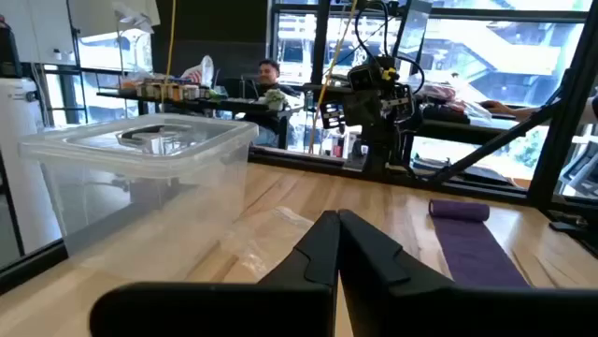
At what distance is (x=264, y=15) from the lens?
3319 mm

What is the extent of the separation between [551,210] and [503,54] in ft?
10.306

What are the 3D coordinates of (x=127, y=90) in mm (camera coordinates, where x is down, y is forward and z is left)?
(-626, 2313, 1342)

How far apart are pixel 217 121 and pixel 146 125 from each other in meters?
0.111

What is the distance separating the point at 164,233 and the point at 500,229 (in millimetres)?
566

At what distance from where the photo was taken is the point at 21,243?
60.61 inches

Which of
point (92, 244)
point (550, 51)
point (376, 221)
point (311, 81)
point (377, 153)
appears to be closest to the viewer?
point (92, 244)

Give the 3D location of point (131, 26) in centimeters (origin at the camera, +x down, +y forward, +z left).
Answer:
(-172.0, 355.7, 202.5)

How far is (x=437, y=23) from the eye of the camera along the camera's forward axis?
3.134m

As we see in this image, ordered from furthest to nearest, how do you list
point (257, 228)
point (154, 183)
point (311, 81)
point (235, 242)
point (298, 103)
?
point (298, 103) > point (311, 81) > point (257, 228) > point (235, 242) > point (154, 183)

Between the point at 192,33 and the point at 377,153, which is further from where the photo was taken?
the point at 192,33

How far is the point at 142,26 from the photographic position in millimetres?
3537

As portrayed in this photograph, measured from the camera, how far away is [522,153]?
2.957 m

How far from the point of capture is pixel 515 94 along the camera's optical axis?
10.347 feet

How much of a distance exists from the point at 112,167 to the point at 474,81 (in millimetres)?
3672

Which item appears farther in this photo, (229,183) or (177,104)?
(177,104)

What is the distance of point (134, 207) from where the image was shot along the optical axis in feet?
1.038

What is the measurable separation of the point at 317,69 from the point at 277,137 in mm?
1358

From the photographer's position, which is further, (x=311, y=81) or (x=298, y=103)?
(x=298, y=103)

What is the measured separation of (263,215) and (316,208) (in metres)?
0.107

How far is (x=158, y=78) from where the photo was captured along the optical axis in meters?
2.344

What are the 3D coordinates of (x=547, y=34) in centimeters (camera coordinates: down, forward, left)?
(-136.2, 296.8, -243.4)

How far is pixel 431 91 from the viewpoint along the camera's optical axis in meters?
1.080
